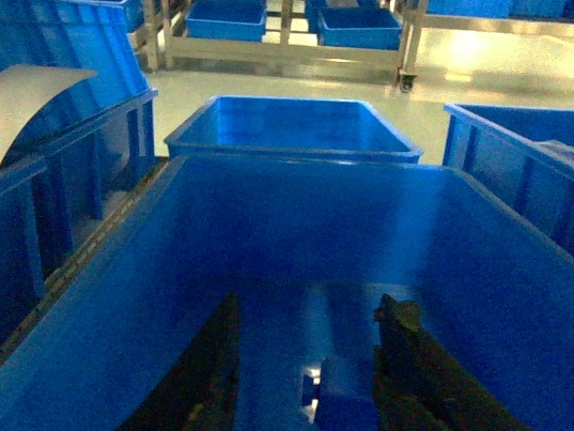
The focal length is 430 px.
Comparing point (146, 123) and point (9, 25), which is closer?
point (9, 25)

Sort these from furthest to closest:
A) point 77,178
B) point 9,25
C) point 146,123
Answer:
point 146,123 → point 77,178 → point 9,25

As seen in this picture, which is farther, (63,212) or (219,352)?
(63,212)

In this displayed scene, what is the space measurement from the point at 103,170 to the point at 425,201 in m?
0.47

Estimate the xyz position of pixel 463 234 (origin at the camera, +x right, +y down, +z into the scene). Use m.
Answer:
(0.175, 0.019, 0.432)

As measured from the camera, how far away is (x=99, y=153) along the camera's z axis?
2.093 feet

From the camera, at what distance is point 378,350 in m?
0.10

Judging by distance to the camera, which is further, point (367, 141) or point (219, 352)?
point (367, 141)

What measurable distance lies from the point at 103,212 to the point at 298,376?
0.41 metres

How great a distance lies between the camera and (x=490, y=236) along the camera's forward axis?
385 mm

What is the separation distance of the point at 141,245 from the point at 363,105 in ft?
2.07

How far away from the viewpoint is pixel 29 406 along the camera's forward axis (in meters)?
0.17

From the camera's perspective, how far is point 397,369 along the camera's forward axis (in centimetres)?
8.4

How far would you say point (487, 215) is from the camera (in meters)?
0.39

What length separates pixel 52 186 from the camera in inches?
19.69

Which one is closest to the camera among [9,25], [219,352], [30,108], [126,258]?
[219,352]

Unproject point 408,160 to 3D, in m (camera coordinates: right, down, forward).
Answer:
(0.142, -0.064, 0.505)

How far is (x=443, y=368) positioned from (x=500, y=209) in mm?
340

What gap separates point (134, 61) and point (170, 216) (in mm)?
521

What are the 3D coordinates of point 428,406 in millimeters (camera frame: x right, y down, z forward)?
(23, 31, 70)

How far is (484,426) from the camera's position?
0.06 metres

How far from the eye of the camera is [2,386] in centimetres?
16.7

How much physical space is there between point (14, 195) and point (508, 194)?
648mm
